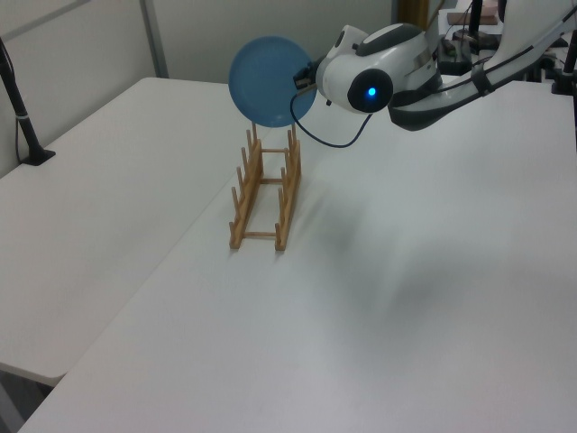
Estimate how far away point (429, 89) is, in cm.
91.2
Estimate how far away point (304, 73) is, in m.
1.120
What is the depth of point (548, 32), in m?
0.815
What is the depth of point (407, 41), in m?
0.879
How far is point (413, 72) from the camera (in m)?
0.896
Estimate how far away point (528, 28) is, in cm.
81.6
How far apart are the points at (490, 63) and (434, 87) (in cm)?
9.6
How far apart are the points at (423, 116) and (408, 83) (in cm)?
6.4
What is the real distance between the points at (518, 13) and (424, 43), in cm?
14.7
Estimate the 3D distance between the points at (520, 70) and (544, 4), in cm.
11.0
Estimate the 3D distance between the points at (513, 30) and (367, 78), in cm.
22.9
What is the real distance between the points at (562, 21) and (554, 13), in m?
0.017
